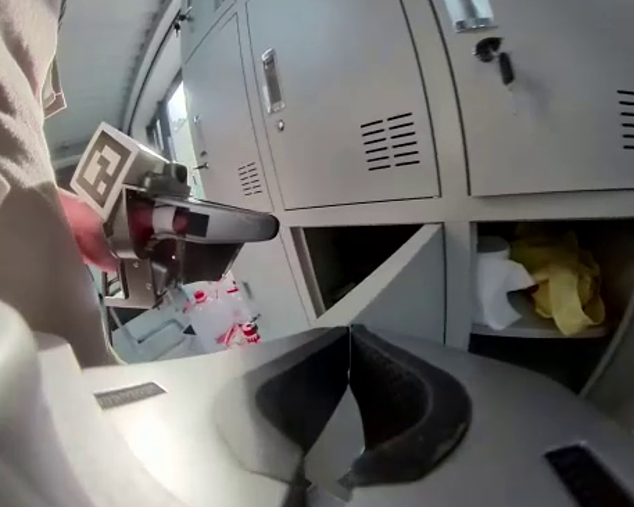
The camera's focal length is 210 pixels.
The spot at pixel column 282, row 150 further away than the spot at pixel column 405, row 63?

yes

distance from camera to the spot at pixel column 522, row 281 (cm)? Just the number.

24.8

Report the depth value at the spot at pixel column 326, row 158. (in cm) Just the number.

27.3

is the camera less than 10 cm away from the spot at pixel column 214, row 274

no

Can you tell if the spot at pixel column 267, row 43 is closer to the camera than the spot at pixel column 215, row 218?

no

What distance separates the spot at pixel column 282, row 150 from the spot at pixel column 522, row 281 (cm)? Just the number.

45.4

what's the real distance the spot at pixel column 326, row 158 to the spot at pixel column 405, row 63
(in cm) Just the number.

15.8

